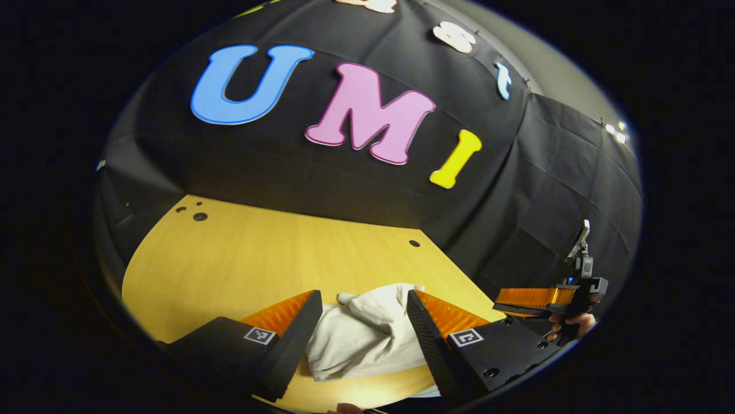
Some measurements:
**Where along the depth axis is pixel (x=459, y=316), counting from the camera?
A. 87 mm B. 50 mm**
A.

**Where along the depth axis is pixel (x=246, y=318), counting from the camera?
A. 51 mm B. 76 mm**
B.

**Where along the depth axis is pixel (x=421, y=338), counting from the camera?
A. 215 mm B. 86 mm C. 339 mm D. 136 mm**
B.

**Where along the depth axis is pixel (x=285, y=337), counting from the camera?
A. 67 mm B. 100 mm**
A.

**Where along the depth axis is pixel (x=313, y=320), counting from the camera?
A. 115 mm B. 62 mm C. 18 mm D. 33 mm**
A.

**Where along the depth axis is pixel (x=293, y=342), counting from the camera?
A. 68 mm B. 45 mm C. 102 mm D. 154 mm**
A.

